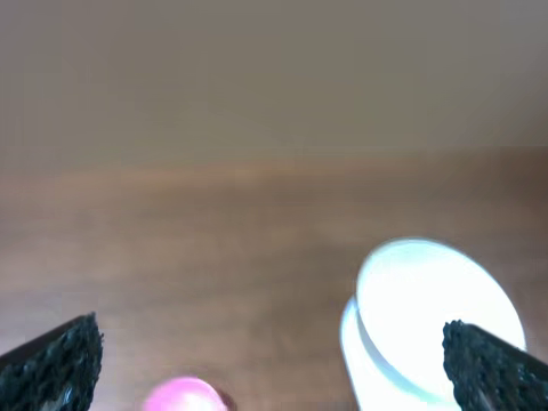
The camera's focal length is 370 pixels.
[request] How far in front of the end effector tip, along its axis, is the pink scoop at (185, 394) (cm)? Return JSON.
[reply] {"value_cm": 17.3}
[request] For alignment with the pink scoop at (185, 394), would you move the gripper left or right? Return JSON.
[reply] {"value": "left"}
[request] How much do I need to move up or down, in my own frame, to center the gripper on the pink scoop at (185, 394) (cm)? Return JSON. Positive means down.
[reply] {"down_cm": 25.3}
